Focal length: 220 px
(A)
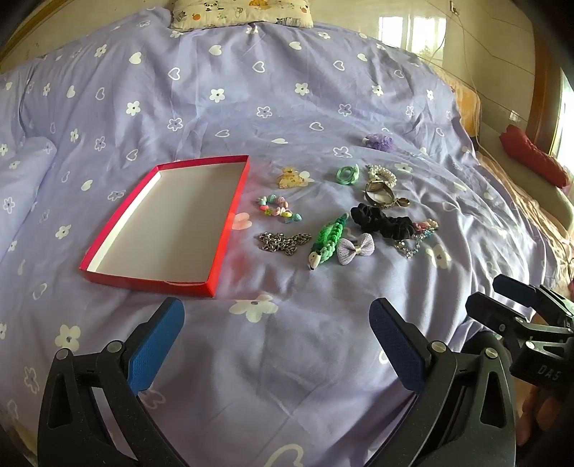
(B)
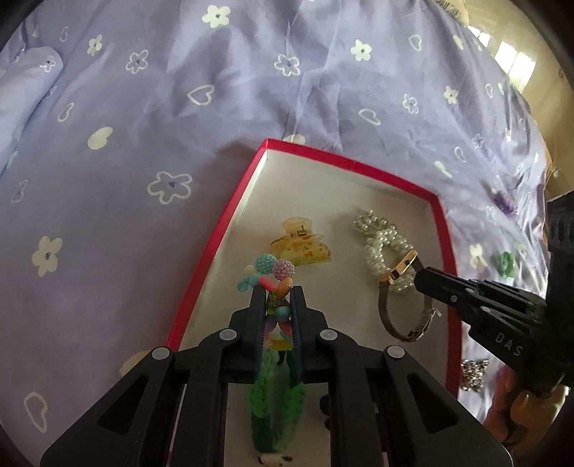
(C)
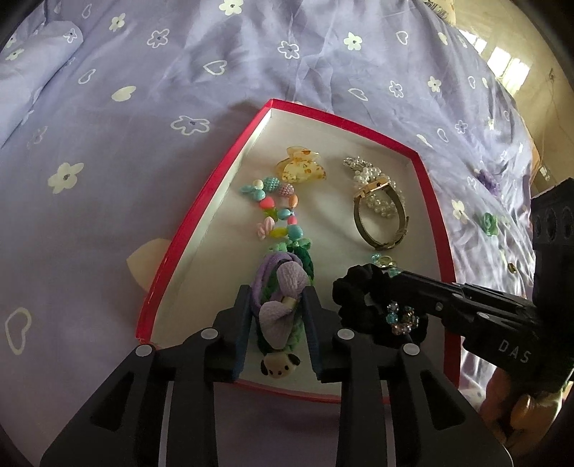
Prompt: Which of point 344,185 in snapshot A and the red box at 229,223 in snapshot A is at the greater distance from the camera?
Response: Point 344,185 in snapshot A

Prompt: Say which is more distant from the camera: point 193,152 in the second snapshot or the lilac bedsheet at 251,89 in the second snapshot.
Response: The lilac bedsheet at 251,89 in the second snapshot

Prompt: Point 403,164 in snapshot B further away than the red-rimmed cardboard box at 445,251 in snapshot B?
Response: Yes

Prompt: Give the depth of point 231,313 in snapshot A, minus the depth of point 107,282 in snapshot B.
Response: 1.9 inches

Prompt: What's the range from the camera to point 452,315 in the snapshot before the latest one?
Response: 5.5 inches

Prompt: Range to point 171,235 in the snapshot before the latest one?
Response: 6.2 inches

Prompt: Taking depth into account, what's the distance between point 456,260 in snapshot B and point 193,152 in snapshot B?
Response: 12.6 inches

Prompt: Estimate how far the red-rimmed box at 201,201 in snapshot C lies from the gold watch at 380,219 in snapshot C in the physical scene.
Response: 6.2 inches

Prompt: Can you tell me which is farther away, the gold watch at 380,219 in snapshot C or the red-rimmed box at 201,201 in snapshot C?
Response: The gold watch

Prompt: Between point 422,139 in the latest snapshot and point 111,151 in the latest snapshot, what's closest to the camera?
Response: Point 111,151 in the latest snapshot

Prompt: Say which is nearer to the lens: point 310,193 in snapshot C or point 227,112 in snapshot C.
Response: Point 310,193 in snapshot C

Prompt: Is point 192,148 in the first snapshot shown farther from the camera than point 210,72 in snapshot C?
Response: Yes

